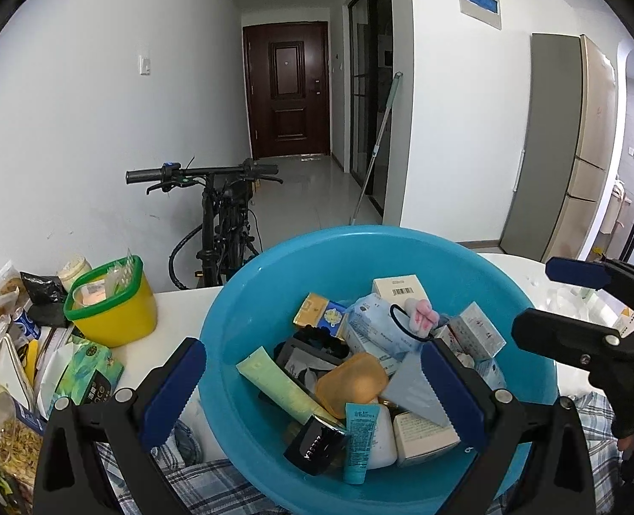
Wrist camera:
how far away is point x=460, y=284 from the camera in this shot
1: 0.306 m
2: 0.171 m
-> 1
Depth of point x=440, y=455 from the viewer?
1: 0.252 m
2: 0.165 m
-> 2
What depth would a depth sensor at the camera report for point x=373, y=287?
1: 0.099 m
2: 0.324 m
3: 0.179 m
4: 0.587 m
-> 2
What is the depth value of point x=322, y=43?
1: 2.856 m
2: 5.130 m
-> 1
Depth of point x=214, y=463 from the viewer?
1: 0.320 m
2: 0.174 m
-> 2
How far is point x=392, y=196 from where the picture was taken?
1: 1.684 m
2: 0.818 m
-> 1
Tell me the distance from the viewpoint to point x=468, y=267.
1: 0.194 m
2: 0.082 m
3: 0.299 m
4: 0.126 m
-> 3
